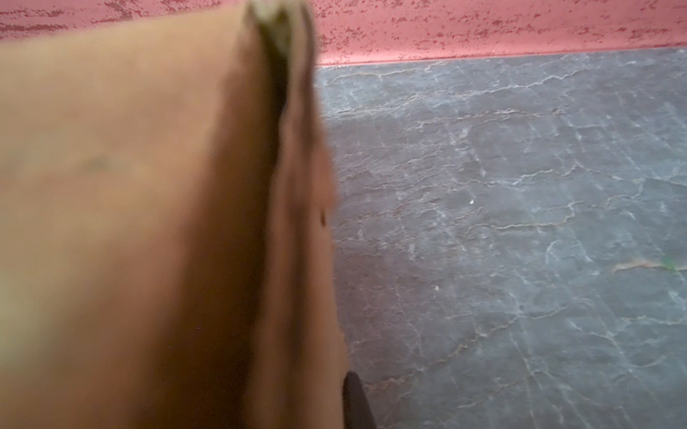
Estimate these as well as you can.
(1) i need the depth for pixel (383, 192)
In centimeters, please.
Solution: 22 cm
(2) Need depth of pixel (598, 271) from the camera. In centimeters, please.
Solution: 18 cm
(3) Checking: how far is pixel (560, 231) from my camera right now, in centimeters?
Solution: 20 cm
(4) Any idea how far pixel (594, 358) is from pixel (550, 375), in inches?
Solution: 1 in
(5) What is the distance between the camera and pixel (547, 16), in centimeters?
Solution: 29 cm
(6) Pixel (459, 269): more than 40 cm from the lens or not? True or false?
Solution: false
